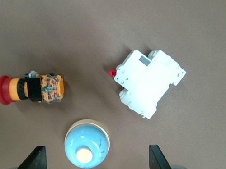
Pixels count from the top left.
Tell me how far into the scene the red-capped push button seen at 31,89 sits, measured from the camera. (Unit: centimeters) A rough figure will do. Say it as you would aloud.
twenty-one centimetres

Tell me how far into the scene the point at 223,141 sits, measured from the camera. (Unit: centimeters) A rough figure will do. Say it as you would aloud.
twenty-six centimetres

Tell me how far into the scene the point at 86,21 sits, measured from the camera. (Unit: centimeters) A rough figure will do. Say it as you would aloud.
twenty-three centimetres

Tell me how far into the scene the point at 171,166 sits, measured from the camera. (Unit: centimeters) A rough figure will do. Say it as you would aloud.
twenty-six centimetres

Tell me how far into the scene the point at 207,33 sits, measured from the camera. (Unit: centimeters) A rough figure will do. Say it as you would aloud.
twenty-four centimetres

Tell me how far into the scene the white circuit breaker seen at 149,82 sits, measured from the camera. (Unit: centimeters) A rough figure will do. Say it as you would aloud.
twenty-one centimetres

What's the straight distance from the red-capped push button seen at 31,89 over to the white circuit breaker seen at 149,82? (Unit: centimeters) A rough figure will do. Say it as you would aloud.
fourteen centimetres

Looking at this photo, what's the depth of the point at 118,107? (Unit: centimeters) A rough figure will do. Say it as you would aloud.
twenty-five centimetres

